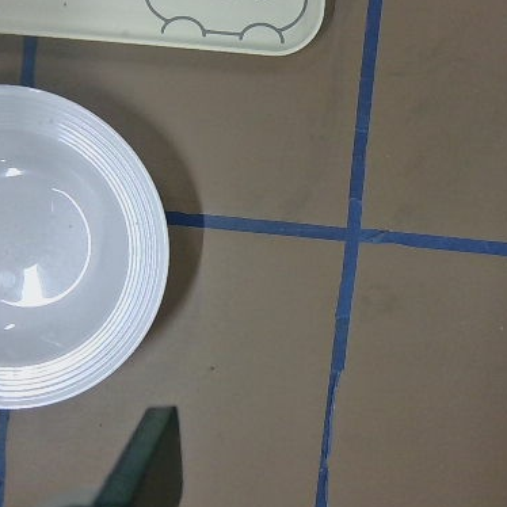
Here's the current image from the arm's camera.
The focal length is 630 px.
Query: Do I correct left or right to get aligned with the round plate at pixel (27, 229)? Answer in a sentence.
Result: Relative to the end effector, the round plate falls on the left.
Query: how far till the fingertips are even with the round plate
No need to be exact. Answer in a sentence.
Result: Measured along the approach axis, the fingertips are short of the round plate by 298 mm.
